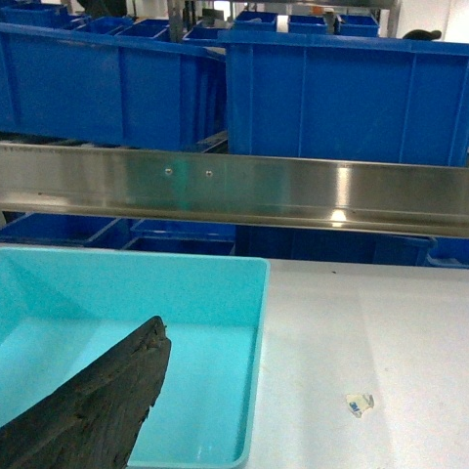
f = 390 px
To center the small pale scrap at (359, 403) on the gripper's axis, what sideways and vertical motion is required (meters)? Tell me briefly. You'd move 0.055 meters to the right and 0.271 meters down.
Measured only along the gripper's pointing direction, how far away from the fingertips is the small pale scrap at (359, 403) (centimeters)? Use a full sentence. The remaining forward travel before the fingers are even with the small pale scrap at (359, 403) is 18.6 centimeters.
